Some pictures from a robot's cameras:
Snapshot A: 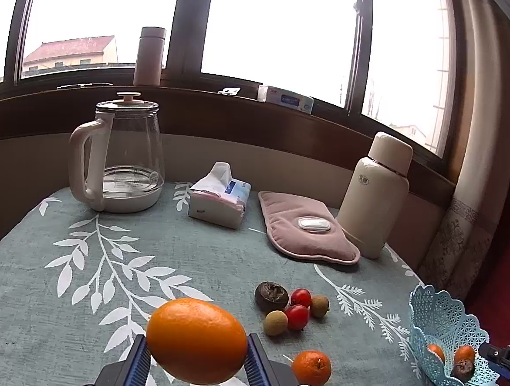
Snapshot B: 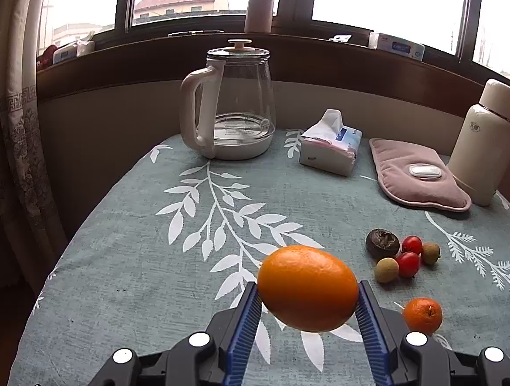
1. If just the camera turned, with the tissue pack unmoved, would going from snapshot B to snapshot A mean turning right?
yes
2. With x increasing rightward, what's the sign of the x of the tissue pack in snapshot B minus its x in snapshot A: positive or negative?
positive
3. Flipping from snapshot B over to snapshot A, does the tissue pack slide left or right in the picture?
left
